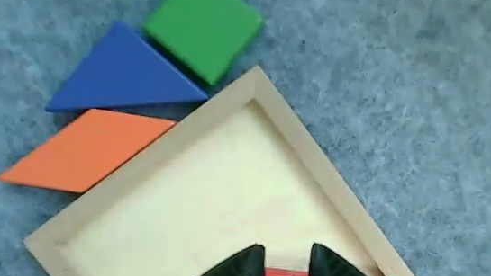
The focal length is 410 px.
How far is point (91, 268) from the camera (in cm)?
17.1
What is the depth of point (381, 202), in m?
0.182
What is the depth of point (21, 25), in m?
0.167
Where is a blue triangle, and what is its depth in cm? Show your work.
Position in the image: (124, 72)
Endpoints: (121, 21), (127, 106)
Apparent span = √((127 - 121)² + (106 - 21)²) = 85 px
Actual span ≈ 3.3 cm
Distance = focal length × actual span / apparent span = 410 × 3.3 / 85 = 15.9 cm
